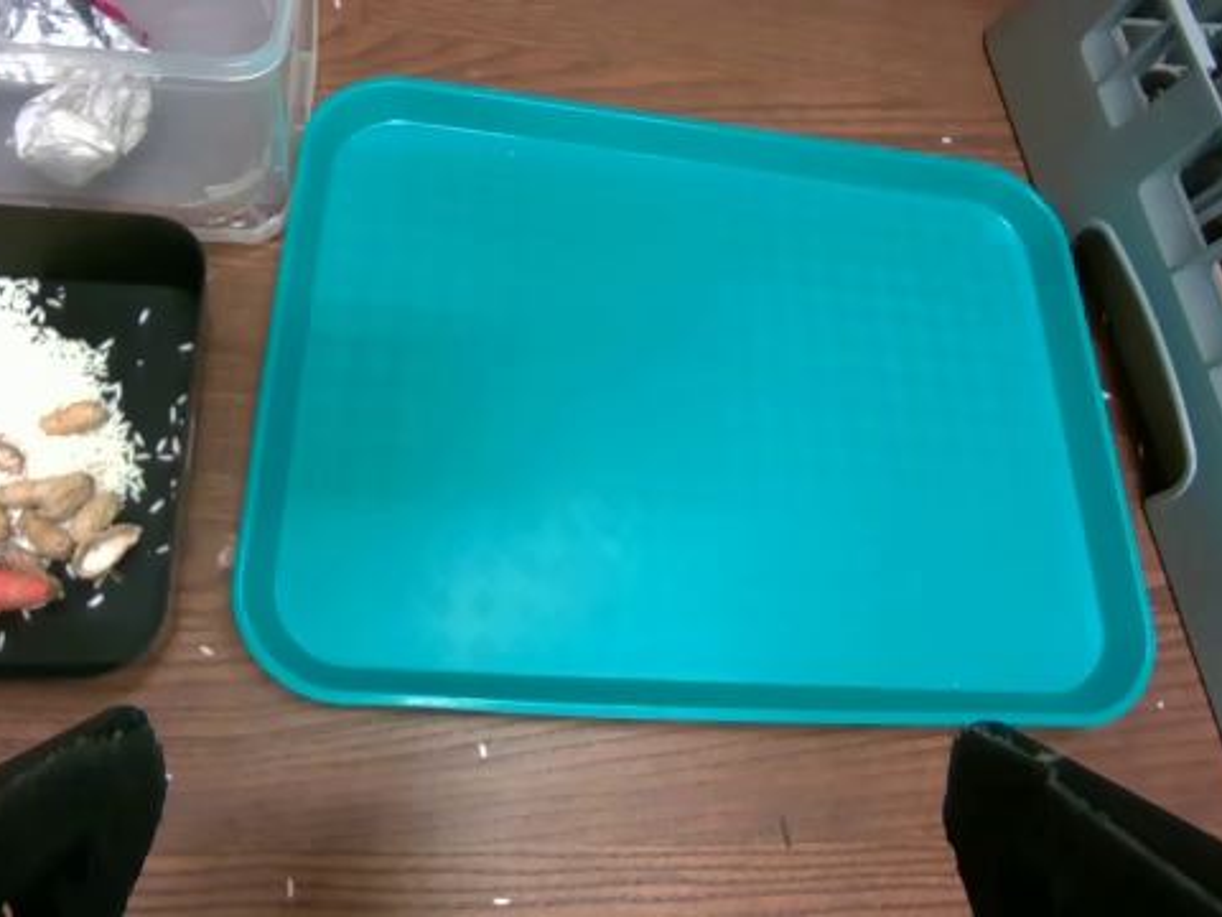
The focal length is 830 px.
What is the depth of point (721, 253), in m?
0.43
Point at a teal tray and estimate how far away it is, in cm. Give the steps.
Location: (688, 475)
Edges: (263, 386), (1109, 431)
Size in pixels = sqrt((1109 - 263)**2 + (431 - 386)**2) = 847 px
Actual size ~ 41.1 cm
Distance from the camera = focal length * actual size / size in pixels = 830 * 41.1 / 847 = 40.3 cm
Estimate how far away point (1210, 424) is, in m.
0.39
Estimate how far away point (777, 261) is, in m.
0.43
